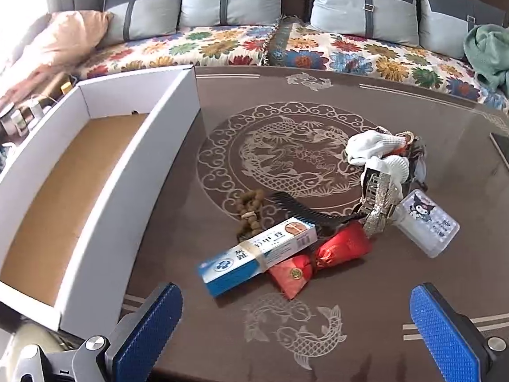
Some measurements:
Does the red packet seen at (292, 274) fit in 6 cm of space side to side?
Yep
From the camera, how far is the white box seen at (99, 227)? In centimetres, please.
23.4 cm
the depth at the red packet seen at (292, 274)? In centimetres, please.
29.9 cm
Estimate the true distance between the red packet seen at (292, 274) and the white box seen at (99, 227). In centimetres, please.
21.8 cm
